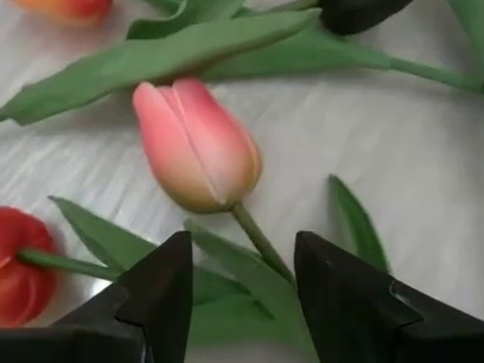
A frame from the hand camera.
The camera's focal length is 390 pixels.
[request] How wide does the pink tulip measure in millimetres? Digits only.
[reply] 29
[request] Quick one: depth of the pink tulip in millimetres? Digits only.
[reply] 112
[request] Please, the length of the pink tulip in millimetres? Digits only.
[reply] 48
